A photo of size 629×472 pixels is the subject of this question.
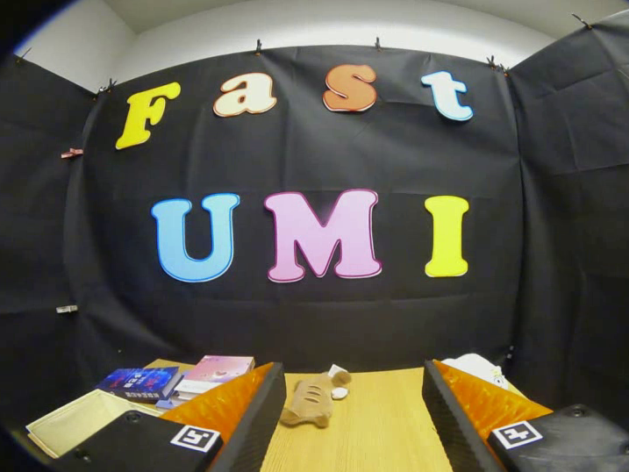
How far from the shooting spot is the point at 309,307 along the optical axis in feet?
2.948

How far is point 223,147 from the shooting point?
96.1 centimetres

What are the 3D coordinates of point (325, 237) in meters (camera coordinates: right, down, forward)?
(0.033, 0.005, 0.918)

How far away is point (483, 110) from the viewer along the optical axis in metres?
0.973

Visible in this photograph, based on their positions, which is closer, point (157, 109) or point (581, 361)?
point (581, 361)

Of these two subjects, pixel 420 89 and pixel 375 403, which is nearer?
pixel 375 403

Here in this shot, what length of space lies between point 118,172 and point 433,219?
49.41 inches

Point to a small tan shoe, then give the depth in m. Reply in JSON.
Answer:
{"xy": [310, 400], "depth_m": 0.541}

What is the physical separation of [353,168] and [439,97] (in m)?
0.543

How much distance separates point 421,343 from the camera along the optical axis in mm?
873

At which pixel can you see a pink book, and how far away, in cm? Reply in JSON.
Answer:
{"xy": [218, 368], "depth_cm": 67.1}

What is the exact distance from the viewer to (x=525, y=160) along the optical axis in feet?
3.072

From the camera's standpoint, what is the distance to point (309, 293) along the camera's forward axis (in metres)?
0.903

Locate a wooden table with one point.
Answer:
[359, 470]

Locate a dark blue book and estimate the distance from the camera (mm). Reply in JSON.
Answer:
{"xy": [141, 383], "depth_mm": 588}

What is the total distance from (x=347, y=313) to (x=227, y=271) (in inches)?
16.74

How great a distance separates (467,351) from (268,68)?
1.504 metres

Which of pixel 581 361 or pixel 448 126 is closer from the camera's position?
pixel 581 361

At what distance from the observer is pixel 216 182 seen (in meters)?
0.950

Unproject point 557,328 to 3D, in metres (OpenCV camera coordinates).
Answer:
(0.859, 0.374, 0.707)

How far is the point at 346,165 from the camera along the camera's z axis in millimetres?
945
